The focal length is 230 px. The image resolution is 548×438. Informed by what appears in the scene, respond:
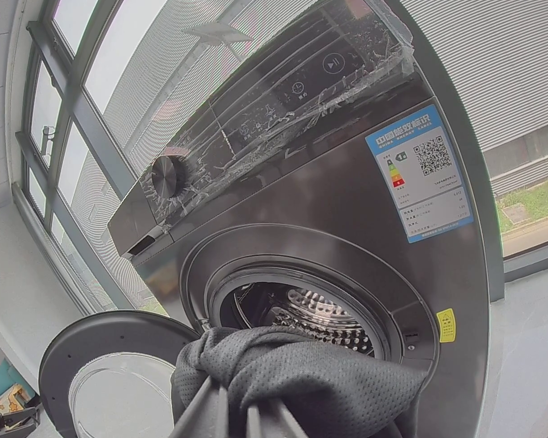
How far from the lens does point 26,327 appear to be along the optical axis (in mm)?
1832

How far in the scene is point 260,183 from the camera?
25.6cm

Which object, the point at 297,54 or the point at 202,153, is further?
the point at 202,153

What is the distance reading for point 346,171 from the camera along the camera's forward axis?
0.219 metres

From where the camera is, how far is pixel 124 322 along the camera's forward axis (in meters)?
0.366

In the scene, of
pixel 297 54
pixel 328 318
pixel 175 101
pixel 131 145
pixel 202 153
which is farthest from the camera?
pixel 131 145

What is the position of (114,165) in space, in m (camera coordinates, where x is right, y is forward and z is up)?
(-0.967, 1.233, 0.362)

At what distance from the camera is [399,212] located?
0.214 meters

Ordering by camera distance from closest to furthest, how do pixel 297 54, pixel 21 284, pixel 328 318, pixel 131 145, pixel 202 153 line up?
1. pixel 297 54
2. pixel 202 153
3. pixel 328 318
4. pixel 131 145
5. pixel 21 284

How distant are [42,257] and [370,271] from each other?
13.736ft

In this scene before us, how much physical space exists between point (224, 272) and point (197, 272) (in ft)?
0.198

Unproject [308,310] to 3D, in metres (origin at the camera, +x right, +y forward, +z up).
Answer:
(0.105, 0.645, -0.260)

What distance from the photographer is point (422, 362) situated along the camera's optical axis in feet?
0.874

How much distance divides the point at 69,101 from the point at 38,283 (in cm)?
289.5

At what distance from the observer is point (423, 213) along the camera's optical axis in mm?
205

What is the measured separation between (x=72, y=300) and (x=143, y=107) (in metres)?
3.223

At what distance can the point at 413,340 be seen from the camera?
26.3 cm

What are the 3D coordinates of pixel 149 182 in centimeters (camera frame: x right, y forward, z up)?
(-19.2, 33.3, 6.2)

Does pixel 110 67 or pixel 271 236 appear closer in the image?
pixel 271 236

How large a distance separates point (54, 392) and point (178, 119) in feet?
3.788

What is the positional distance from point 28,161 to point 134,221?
302.0 cm

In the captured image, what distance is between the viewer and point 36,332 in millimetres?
1911

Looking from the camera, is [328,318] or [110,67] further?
[110,67]
